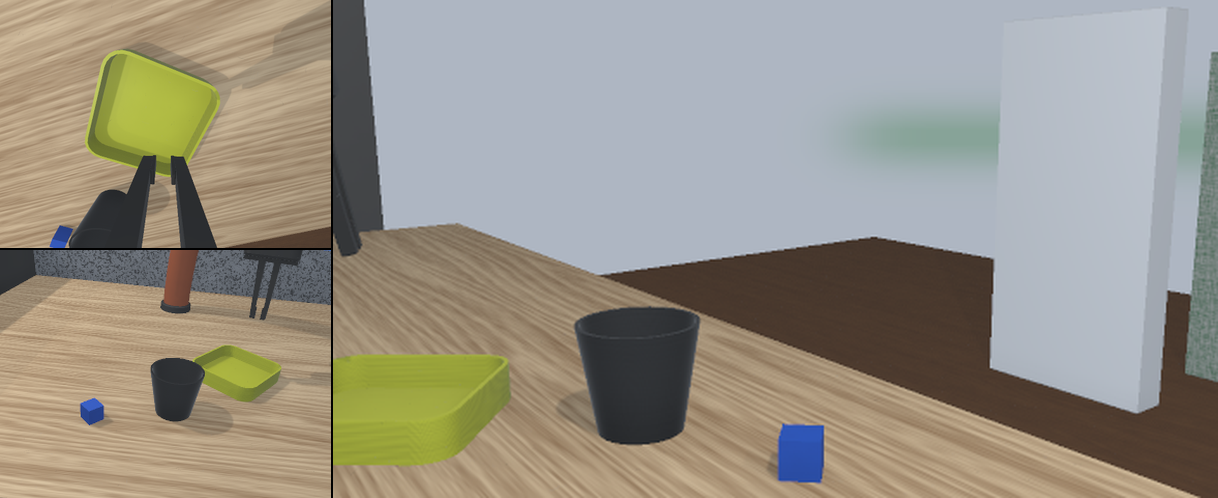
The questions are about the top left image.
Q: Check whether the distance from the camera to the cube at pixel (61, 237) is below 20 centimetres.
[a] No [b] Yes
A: a
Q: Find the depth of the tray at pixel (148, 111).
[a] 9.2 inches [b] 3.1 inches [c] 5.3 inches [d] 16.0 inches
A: a
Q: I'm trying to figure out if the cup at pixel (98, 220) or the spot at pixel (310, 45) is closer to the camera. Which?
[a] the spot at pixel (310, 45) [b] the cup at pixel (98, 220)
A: a
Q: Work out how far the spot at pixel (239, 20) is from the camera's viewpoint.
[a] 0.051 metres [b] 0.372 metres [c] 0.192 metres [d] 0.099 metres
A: c
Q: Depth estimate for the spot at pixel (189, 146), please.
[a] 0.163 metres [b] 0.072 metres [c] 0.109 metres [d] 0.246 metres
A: d
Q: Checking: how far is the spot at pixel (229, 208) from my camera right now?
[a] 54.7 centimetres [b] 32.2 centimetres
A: b
